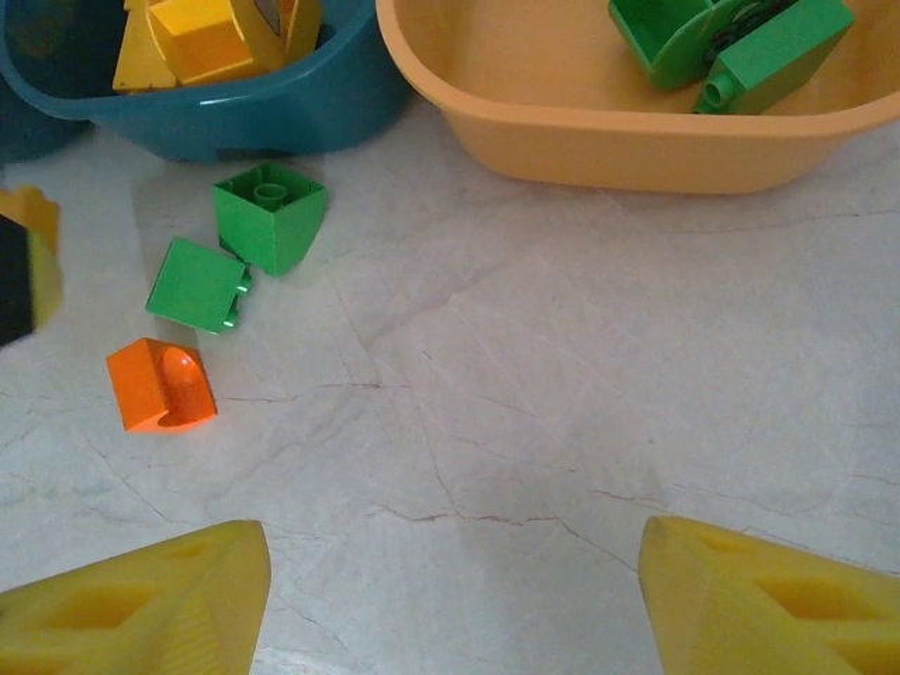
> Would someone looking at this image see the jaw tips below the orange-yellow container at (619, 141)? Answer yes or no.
Yes.
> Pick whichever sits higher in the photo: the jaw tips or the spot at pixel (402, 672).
The jaw tips.
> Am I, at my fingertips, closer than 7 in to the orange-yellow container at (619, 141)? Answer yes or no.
Yes.
